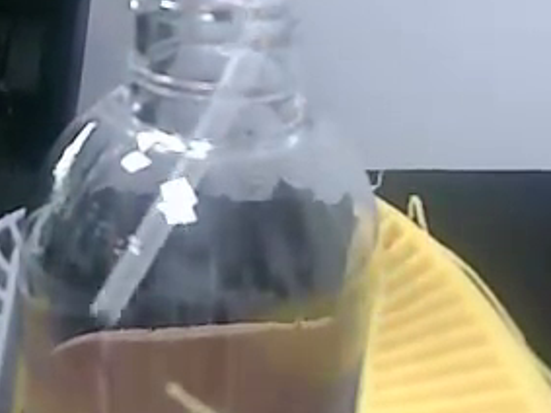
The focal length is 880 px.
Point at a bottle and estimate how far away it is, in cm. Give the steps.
Location: (189, 398)
Endpoints: (22, 253), (368, 253)
Size in pixels = 368 - 22 = 346 px
Real size ~ 4.1 cm
Depth = focal length * real size / size in pixels = 880 * 4.1 / 346 = 10.4 cm
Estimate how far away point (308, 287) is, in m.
0.098
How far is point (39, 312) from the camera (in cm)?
10.2
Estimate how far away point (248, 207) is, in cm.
9.9
